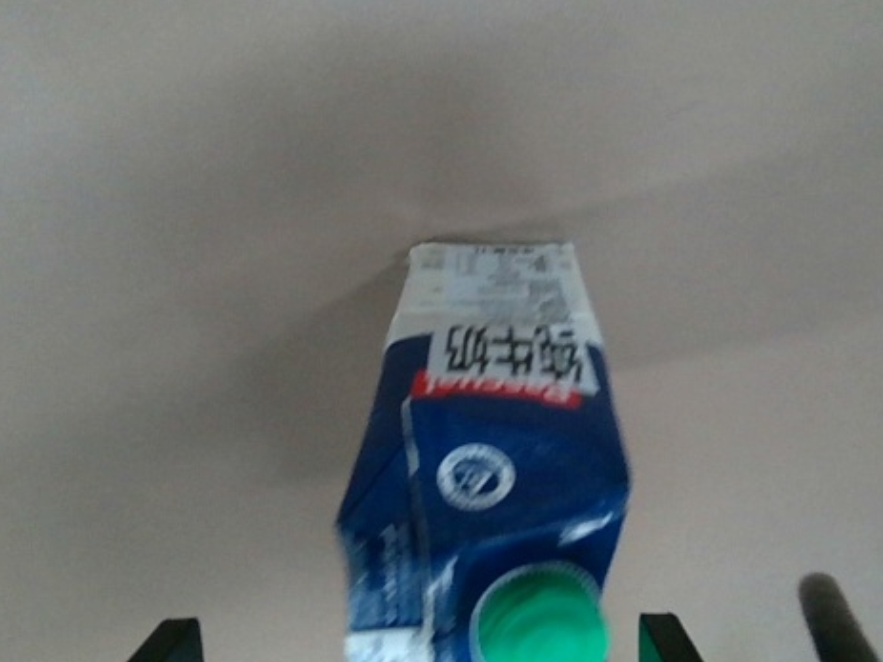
teleop check: sideways distance from claw to the green round cap?
Answer: right by 2.8 centimetres
wrist camera vertical offset from the gripper's centerline to the green round cap
Answer: down by 0.6 centimetres
Estimate the distance between the camera and the green round cap.
Answer: 17.1 centimetres
